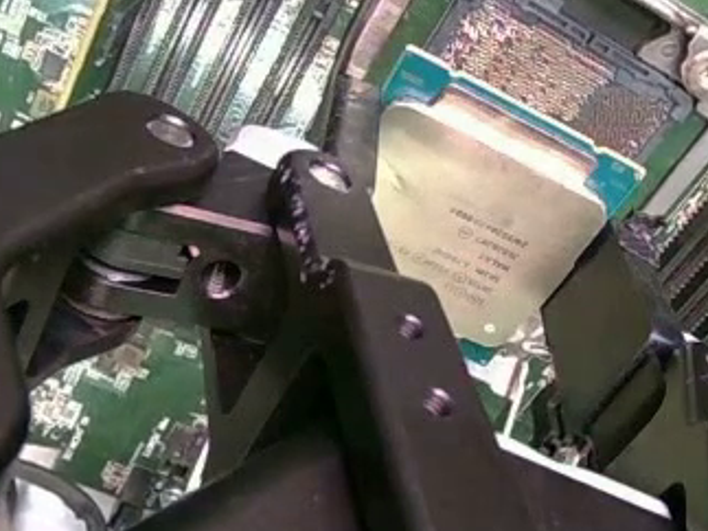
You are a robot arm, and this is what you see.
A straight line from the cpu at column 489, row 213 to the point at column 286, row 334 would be 0.058m long.
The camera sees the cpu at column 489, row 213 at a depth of 0.145m.
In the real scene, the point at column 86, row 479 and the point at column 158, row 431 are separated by 0.029m, point to point.
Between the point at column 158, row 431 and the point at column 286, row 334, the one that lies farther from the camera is the point at column 158, row 431.
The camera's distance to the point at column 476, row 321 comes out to 0.159m.
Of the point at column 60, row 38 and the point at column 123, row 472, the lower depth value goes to the point at column 60, row 38.
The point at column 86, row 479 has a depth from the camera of 0.242m.
